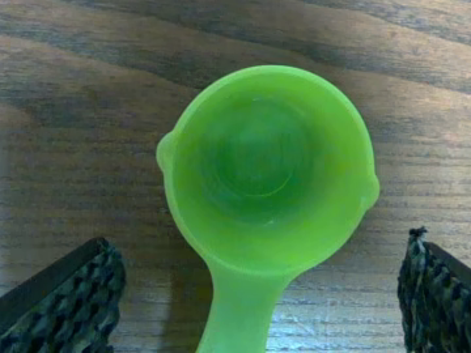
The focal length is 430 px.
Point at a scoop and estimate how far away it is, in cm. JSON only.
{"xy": [266, 158], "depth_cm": 10.9}
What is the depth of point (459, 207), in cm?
12.6
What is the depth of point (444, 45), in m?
0.129
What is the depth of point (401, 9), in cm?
12.7
